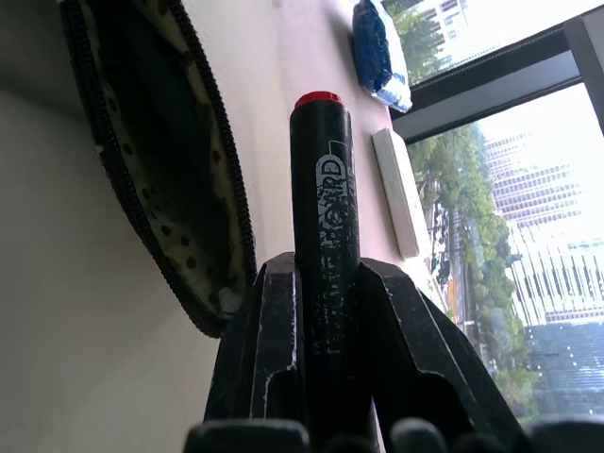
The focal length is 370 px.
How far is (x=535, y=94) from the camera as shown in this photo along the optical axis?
0.905 meters

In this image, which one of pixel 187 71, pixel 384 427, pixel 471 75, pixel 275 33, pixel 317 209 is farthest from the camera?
pixel 471 75

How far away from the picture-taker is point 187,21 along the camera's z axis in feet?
0.407

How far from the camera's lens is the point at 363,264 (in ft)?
0.289

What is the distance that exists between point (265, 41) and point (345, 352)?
1.025ft

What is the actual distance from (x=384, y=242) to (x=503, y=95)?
68.9 cm

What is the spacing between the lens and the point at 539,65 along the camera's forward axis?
0.813 m

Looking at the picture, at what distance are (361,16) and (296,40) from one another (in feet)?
0.552

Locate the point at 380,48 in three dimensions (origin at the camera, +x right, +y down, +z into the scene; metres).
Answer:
(0.104, -0.222, 0.464)

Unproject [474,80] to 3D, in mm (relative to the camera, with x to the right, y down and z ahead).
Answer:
(415, -341, 866)

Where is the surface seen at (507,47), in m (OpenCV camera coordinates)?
(0.462, -0.392, 0.809)

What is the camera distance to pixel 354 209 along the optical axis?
0.316 feet

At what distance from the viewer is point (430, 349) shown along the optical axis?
59 millimetres

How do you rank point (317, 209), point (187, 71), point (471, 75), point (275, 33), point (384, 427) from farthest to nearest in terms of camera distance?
point (471, 75)
point (275, 33)
point (187, 71)
point (317, 209)
point (384, 427)

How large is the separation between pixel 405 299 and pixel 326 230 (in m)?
0.028

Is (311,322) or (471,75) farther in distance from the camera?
(471,75)

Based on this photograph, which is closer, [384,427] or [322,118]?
[384,427]

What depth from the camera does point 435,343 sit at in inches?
2.37

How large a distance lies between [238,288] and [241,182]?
0.038 metres

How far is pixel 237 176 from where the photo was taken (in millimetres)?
132

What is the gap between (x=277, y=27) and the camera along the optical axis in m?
0.352

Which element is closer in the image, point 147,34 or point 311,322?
point 311,322
